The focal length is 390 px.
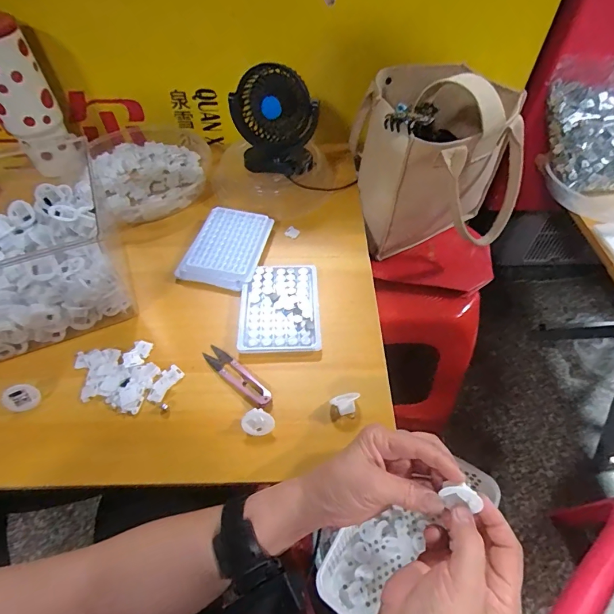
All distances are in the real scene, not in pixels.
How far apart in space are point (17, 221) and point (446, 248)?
625 millimetres

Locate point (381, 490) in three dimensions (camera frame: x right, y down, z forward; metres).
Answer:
(0.061, 0.150, 0.318)

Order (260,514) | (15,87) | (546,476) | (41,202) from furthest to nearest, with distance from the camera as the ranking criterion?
(546,476) > (15,87) > (41,202) > (260,514)

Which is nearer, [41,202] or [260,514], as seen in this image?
[260,514]

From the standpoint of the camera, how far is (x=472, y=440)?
0.922 m

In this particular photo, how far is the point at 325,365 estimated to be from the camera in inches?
17.86

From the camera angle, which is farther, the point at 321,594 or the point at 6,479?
the point at 321,594

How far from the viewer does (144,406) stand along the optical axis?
419mm

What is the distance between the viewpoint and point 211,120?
684 millimetres

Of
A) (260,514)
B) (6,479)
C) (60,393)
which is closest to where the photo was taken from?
(260,514)

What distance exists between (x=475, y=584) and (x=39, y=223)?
57.4 cm

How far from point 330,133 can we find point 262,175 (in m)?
0.165

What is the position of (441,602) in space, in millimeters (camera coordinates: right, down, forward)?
(90, 198, 261)

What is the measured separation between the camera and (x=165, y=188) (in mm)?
637

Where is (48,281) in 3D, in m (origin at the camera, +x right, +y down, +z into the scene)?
(-0.302, -0.030, 0.455)

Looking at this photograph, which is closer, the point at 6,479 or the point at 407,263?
the point at 6,479

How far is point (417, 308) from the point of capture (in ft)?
1.943

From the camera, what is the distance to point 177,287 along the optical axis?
0.518 meters

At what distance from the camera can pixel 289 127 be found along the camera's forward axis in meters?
0.572

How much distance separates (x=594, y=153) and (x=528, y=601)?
2.720ft

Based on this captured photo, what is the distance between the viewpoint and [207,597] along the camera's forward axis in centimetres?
32.8

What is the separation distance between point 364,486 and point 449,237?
0.493m

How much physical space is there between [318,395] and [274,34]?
0.609 m
